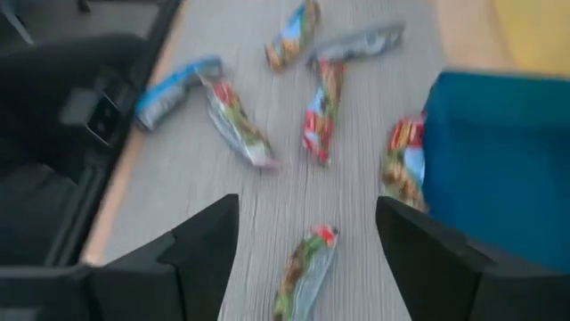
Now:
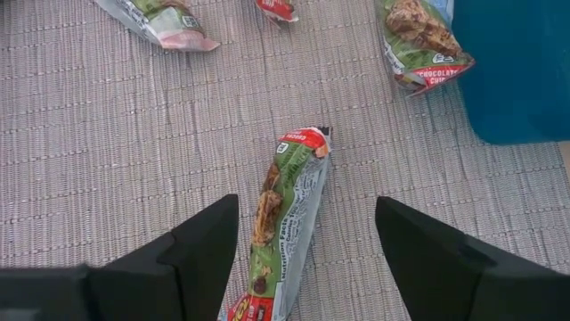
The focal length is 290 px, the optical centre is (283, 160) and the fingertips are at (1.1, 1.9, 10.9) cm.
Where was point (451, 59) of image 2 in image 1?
[417, 205]
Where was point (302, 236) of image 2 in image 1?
[308, 296]
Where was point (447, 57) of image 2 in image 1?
[414, 203]
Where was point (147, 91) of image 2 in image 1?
[232, 186]
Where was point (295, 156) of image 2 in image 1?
[314, 242]
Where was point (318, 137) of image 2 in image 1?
[329, 233]
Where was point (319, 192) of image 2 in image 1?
[324, 270]
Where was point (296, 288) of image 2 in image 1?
out of view
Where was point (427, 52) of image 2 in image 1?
[404, 198]
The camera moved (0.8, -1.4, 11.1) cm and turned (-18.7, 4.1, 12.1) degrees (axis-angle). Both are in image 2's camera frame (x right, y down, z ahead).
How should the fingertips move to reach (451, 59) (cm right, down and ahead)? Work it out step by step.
In image 1: (417, 205)
Lens distortion: small
With the camera's turn undone = (417, 205) rotated by (18.7, -4.1, -12.1) degrees = (391, 83)
Parallax in x = 391 − 451 = -60 px
Pixels from centre = 391 − 283 = 108 px
Depth = (focal length × move right − pixels from centre × move ahead) / parallax = (290 × 0.8 − 108 × 11.1) / (-60) = (232 − 1198.8) / (-60) = -966.8 / (-60) = 16.1 cm
Right of the camera ≈ 9.5 cm
Down from the camera ≈ -5.7 cm
Offset = (right, down, depth) − fingertips = (9.5, -5.7, 16.1) − (1.1, 1.9, 10.9) = (8.4, -7.6, 5.2) cm
Between the fingers? no
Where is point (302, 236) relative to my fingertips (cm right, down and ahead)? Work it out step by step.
In image 1: (308, 296)
Lens distortion: small
With the camera's turn undone = (308, 296) rotated by (18.7, -4.1, -12.1) degrees = (302, 188)
Parallax in y = 188 − 236 = -48 px
Pixels from centre = 188 − 160 = 28 px
Depth = (focal length × move down − pixels from centre × move ahead) / parallax = (290 × (-1.4) − 28 × 11.1) / (-48) = (-406 − 310.8) / (-48) = -716.8 / (-48) = 14.9 cm
Right of the camera = (x − centre x) × depth / focal length = (302 − 283) × 14.9 / 290 = 1.0 cm
Down from the camera = (y − centre y) × depth / focal length = (236 − 160) × 14.9 / 290 = 3.9 cm
Offset = (right, down, depth) − fingertips = (1.0, 3.9, 14.9) − (1.1, 1.9, 10.9) = (-0.1, 2.0, 4.0) cm
Between the fingers? no
